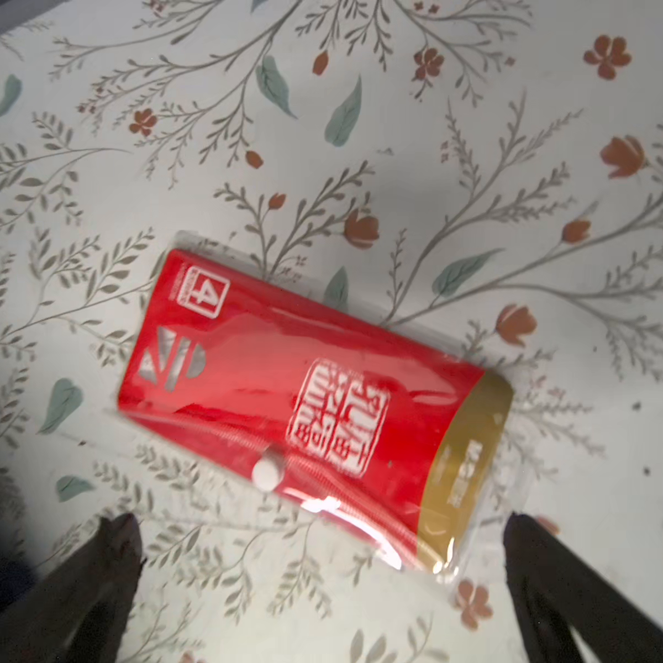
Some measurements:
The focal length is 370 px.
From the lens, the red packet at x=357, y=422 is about 6 inches away.
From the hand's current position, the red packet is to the right.
